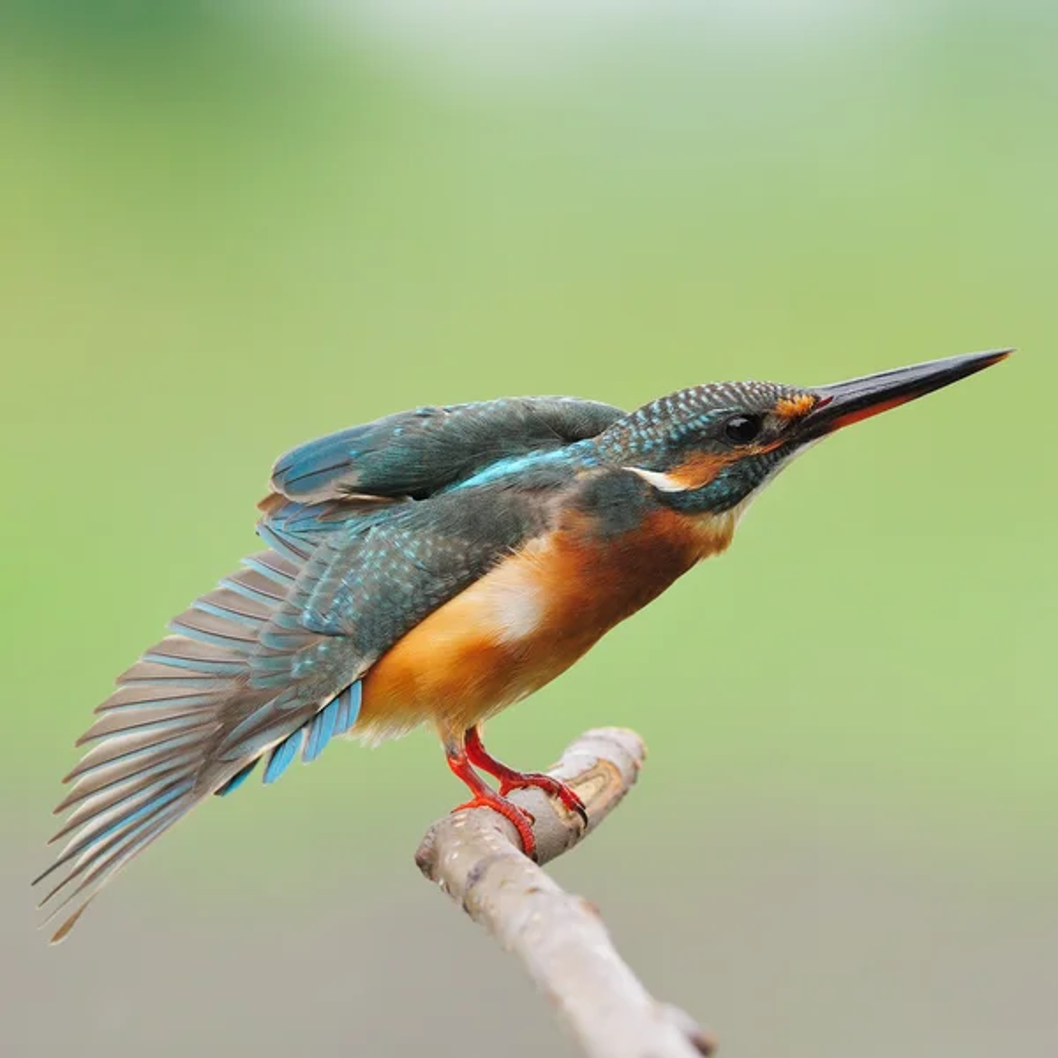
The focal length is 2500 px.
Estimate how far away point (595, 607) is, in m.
0.427
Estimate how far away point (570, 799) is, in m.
0.451
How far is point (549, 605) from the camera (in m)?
0.423
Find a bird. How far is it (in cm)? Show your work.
Location: (438, 589)
Opposite edges: (57, 808), (1009, 350)
Size in pixels = sqrt((1009 - 57)^2 + (808 - 350)^2) = 1056 px
Actual size ≈ 18.0 cm
Distance = focal length * actual size / size in pixels = 2500 * 18.0 / 1056 = 42.6 cm
